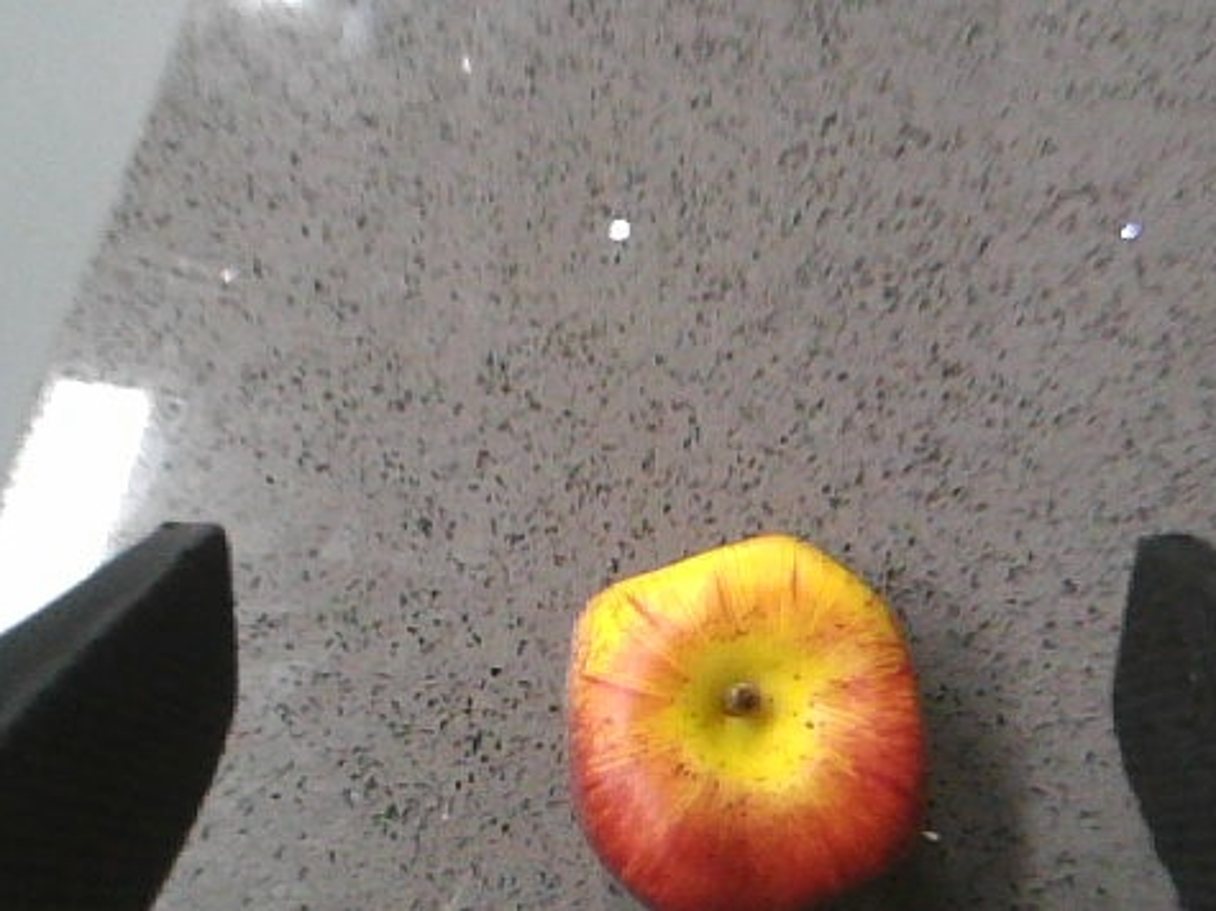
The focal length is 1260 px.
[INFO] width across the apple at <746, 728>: 6.2 centimetres
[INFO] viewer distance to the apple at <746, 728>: 21.8 centimetres
